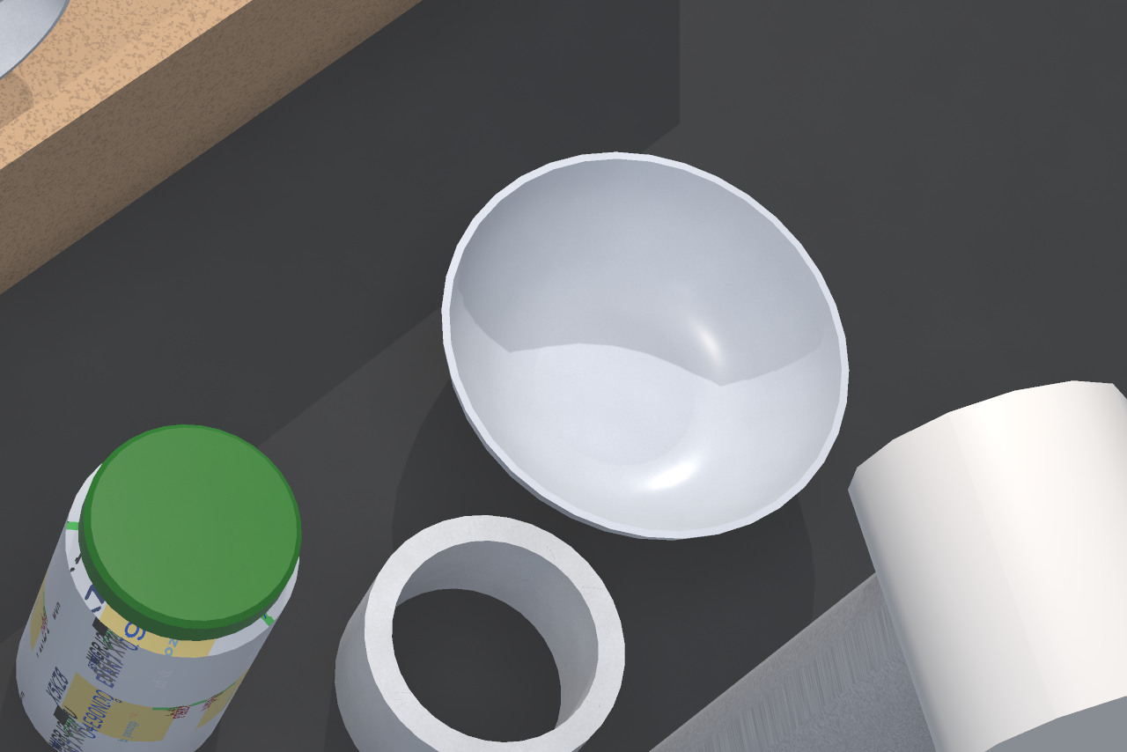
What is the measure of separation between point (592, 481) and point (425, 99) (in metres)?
0.174

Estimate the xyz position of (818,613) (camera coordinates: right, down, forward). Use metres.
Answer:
(0.098, 0.091, 1.233)

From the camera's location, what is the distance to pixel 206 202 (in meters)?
1.234

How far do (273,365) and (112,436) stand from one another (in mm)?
70

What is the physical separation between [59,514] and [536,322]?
0.205 meters

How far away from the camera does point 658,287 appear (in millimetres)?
1265

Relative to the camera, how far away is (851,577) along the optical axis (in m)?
1.244

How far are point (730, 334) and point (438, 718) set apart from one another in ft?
0.662

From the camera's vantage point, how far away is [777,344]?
125.3cm

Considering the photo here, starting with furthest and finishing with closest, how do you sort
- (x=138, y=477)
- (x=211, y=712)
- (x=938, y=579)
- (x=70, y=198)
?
(x=70, y=198) > (x=211, y=712) > (x=138, y=477) > (x=938, y=579)

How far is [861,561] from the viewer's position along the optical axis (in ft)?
4.096

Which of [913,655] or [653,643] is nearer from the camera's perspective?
[913,655]

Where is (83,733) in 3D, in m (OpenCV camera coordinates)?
(-0.164, 0.122, 1.094)

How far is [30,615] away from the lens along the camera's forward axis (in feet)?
3.627

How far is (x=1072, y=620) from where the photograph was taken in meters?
0.748

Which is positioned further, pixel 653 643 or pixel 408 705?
pixel 653 643

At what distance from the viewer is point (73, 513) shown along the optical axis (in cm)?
102.6

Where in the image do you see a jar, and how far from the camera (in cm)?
(158, 593), 100.3 cm
